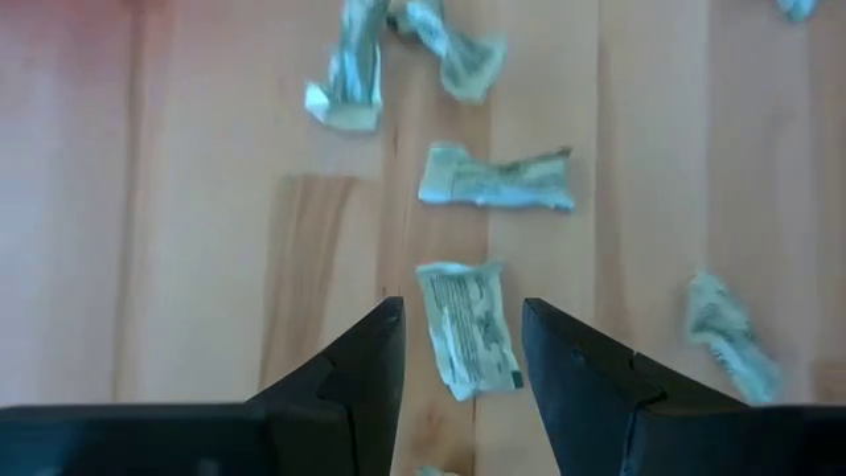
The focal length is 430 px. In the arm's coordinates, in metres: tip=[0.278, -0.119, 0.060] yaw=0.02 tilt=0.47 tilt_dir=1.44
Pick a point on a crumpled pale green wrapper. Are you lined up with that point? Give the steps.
Crumpled pale green wrapper: at (465, 325)
Spot straight below the gripper: (442, 308)
Offset right in the picture ≈ 0.008 m
Offset up in the picture ≈ -0.007 m
Picture right, in the arm's axes = (cos(yaw), sin(yaw)) = (cos(0.02), sin(0.02)) = (1.000, 0.020)
Picture up, in the arm's axes = (-sin(yaw), cos(yaw)) = (-0.020, 1.000)
Move = offset right × picture right + offset up × picture up = 0.008 × (1.000, 0.020) + (-0.007) × (-0.020, 1.000) = (0.008, -0.007) m
Target = tip + move = (0.278, -0.119) + (0.008, -0.007) = (0.286, -0.126) m
Length of the move = √(0.008² + (-0.007)²) = 0.011 m
Lined up (within 0.02 m)? 0.011 < 0.02, so yes
